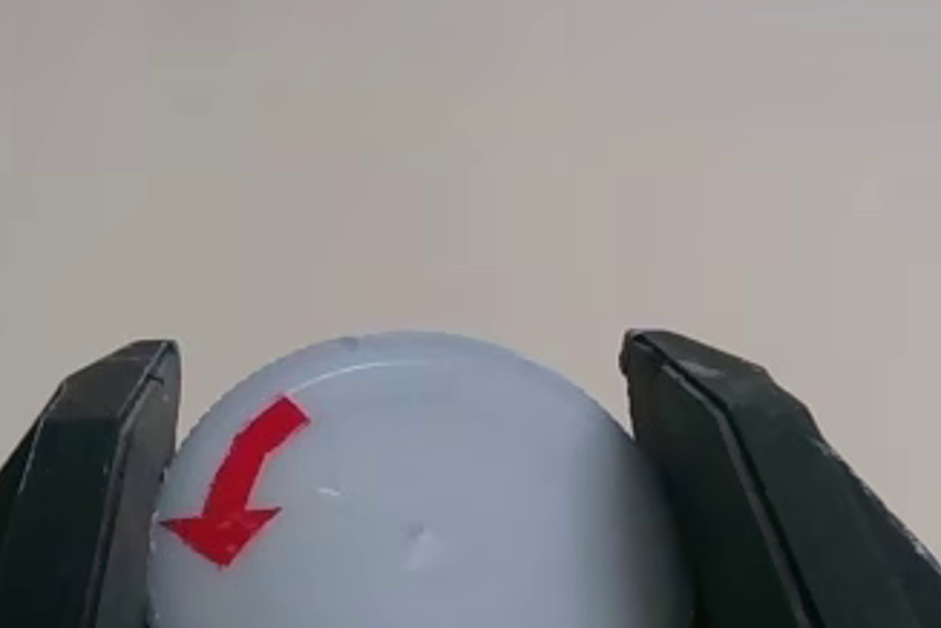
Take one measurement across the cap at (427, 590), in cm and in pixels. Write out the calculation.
Real span ~ 4.8 cm
Edges: (151, 590), (683, 590)
Span in pixels = 683 - 151 = 532 px
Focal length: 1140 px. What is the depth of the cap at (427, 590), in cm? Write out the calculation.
Depth = focal length * real span / span in pixels = 1140 * 4.8 / 532 = 10.3 cm
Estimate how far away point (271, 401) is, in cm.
11.5
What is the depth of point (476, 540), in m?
0.105
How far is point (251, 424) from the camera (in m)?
0.114
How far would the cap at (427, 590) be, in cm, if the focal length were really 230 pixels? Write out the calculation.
Depth = focal length * real span / span in pixels = 230 * 4.8 / 532 = 2.1 cm
